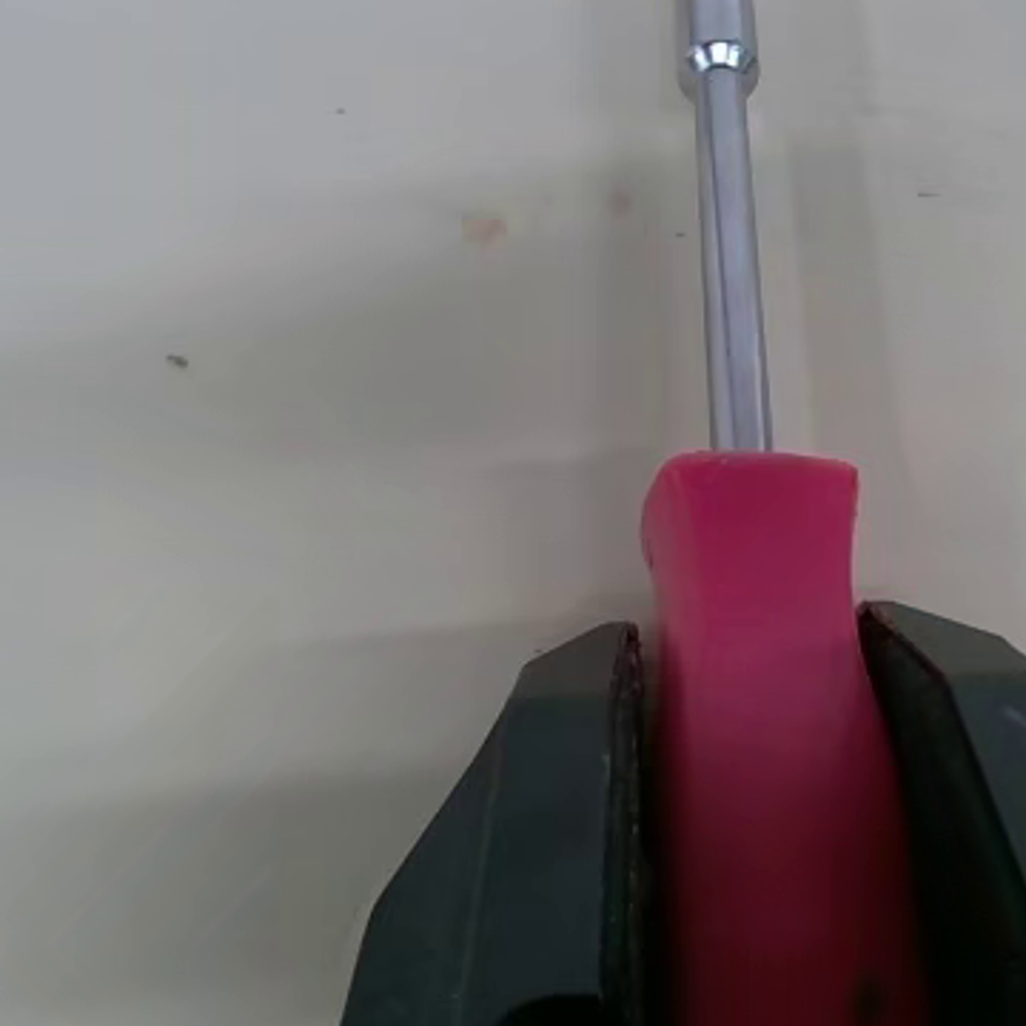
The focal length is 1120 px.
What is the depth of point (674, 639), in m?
0.088
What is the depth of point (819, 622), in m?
0.087
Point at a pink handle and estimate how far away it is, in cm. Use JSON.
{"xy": [759, 853], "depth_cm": 7.8}
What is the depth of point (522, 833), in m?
0.067
